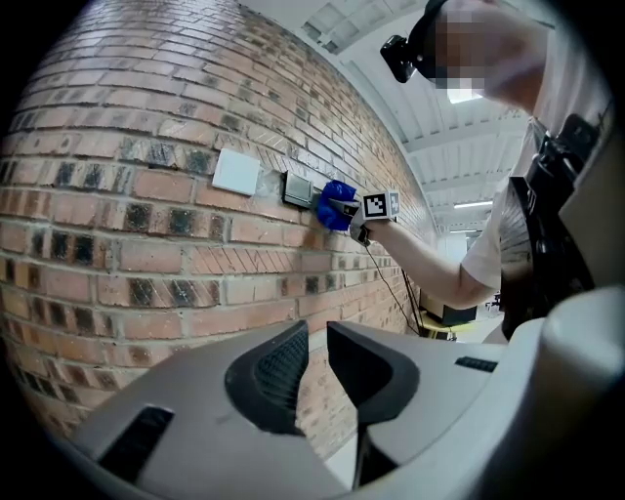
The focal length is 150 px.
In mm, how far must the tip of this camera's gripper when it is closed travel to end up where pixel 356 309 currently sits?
529

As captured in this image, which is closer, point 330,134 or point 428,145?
point 330,134

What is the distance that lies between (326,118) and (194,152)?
51.1 centimetres

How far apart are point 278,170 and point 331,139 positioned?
31.1 centimetres

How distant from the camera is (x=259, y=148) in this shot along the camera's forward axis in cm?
30.2

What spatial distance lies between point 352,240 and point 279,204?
315 mm

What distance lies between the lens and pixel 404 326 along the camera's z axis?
1204mm

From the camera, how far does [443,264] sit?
28.0 cm

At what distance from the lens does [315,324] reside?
417 millimetres

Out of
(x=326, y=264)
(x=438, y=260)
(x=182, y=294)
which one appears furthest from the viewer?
(x=326, y=264)

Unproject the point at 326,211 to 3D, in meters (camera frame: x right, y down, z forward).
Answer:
(0.038, -0.113, 0.424)

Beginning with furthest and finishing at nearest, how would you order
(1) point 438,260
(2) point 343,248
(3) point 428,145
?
(3) point 428,145
(2) point 343,248
(1) point 438,260

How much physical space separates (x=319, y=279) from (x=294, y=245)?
0.437 ft

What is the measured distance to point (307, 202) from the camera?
38.8 cm

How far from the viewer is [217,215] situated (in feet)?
0.81

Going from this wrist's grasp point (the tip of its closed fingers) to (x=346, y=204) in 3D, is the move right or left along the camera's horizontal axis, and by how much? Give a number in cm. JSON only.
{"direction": "right", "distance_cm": 8.2}

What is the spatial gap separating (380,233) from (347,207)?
11.5cm

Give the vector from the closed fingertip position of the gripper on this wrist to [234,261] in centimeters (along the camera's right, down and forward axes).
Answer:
(-16.4, -3.1, 16.2)

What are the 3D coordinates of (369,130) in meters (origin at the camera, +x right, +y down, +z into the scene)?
(0.351, -0.752, 0.743)

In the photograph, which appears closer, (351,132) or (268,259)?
(268,259)

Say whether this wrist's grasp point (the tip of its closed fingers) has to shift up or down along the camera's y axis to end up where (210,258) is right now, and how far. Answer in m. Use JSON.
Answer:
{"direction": "up", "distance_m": 0.038}

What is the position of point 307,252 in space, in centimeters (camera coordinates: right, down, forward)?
(-1.8, 0.7, 39.9)

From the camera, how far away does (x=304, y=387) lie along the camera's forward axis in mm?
379

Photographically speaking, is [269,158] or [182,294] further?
[269,158]

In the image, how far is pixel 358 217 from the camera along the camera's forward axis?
369mm

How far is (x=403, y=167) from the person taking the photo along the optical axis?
49.49 inches
